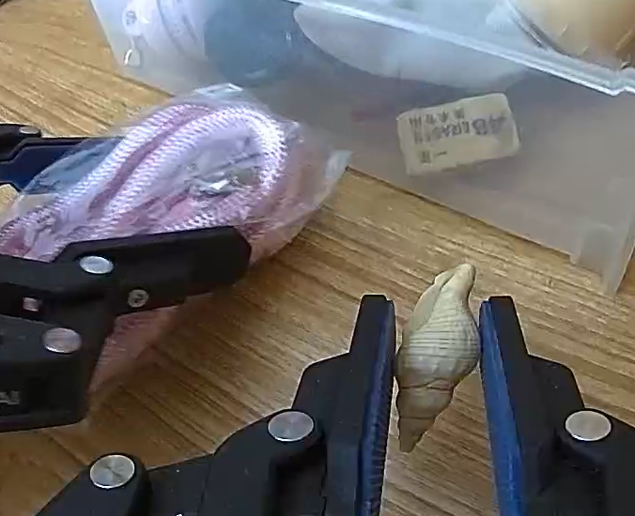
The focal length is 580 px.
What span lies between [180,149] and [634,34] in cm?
15.9

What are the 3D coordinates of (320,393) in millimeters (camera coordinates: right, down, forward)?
(0, 22, 93)

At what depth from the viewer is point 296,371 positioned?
16.9 centimetres

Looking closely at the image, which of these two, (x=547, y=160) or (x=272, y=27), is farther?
(x=272, y=27)

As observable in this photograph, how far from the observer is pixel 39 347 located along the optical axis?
99 mm

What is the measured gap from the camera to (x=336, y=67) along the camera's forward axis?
6.65 inches

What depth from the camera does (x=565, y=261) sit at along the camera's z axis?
0.173 meters

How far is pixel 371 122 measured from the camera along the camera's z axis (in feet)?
0.594

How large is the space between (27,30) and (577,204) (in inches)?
14.55

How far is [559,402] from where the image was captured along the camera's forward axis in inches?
3.38

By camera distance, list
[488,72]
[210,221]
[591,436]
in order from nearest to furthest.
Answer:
[591,436]
[488,72]
[210,221]

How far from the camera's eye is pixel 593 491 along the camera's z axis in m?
0.069

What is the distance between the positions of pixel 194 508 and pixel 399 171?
0.467 feet

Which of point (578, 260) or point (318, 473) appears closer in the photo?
point (318, 473)

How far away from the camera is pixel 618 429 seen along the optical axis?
74 millimetres

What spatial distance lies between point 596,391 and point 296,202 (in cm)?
10.2

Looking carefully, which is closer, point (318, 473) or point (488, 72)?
point (318, 473)

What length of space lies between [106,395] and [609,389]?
0.494 feet

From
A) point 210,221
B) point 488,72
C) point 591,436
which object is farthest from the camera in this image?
point 210,221

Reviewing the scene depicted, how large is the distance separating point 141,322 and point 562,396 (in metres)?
0.112

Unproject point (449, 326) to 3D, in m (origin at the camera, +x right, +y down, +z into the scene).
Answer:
(0.027, 0.014, 0.117)

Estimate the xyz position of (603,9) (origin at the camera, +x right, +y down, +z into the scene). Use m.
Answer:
(0.094, -0.082, 0.164)

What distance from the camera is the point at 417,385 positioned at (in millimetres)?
116
